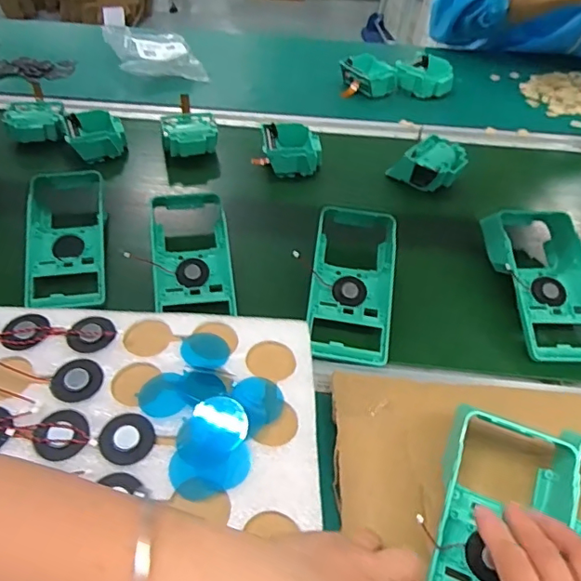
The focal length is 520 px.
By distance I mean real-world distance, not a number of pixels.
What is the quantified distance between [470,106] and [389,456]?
669 mm

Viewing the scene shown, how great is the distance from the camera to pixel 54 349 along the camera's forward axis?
352mm

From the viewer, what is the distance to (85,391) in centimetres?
33.1

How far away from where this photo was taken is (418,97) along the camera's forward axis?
2.917 ft

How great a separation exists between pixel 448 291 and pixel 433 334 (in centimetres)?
6.7

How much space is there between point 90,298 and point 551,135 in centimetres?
72.8

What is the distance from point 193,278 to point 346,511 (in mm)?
267

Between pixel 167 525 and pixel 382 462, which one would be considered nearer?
pixel 167 525

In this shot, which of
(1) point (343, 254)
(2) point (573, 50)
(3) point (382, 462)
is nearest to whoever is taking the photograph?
(3) point (382, 462)

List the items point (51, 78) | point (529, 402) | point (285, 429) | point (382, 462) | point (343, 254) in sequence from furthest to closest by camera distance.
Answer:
point (51, 78) → point (343, 254) → point (529, 402) → point (382, 462) → point (285, 429)

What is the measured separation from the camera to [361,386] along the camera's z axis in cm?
47.5

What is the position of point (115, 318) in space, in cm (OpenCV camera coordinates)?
(-13.2, 2.1, 37.7)

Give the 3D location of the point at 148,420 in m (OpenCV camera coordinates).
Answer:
(-0.092, 0.083, 0.323)

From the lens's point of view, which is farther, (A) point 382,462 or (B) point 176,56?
(B) point 176,56

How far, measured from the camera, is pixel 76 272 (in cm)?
53.8

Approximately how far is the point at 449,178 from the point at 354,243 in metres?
0.184

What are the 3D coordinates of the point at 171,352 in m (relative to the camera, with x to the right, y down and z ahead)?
(-0.085, 0.044, 0.359)

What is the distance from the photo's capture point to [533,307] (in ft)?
1.834

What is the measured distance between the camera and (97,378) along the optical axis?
33.8 cm

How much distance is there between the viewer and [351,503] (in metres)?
0.414

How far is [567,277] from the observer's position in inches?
23.61

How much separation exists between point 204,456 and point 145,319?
0.119 m

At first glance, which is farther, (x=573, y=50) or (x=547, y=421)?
(x=573, y=50)
